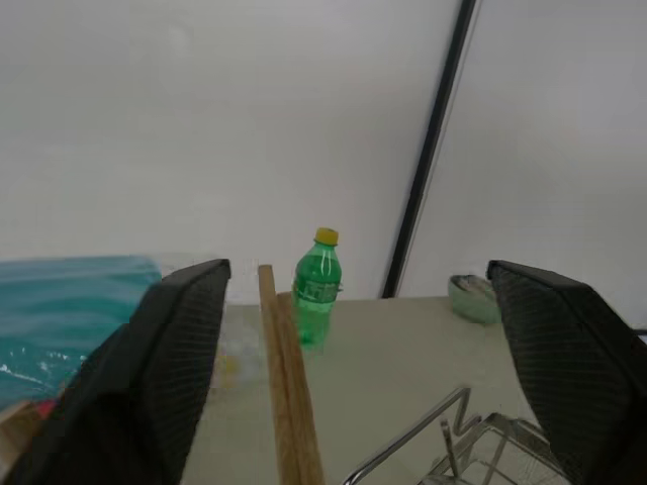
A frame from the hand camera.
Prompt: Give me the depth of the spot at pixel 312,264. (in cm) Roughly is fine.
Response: Estimated at 54 centimeters.

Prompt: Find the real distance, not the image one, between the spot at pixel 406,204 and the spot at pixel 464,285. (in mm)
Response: Roughly 292 millimeters in a straight line.

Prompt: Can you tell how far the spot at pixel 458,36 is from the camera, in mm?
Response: I'd say 852 millimeters.

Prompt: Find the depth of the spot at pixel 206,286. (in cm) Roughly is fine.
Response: 9 centimeters, roughly.

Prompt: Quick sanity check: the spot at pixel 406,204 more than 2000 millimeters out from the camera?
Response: No

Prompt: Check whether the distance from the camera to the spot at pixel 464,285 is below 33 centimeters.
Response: No

